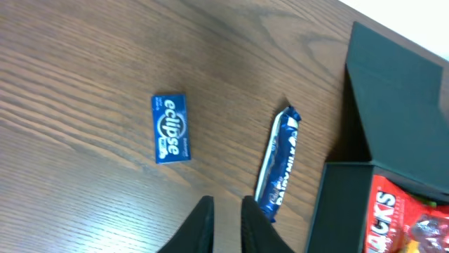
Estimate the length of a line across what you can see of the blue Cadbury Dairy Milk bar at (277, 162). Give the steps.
Physical size ~ 3.5 cm
Edge pixels: (264, 159), (291, 166)
Apparent size = sqrt((291 - 264)**2 + (166 - 159)**2) = 28 px
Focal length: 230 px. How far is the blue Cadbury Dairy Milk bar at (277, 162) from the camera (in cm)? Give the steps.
Depth = focal length * physical size / apparent size = 230 * 3.5 / 28 = 28.8 cm
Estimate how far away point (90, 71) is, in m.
0.263
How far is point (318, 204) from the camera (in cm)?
31.6
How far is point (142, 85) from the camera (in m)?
0.276
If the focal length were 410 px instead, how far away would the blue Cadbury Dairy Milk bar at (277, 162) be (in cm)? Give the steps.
Depth = focal length * physical size / apparent size = 410 * 3.5 / 28 = 51.2 cm
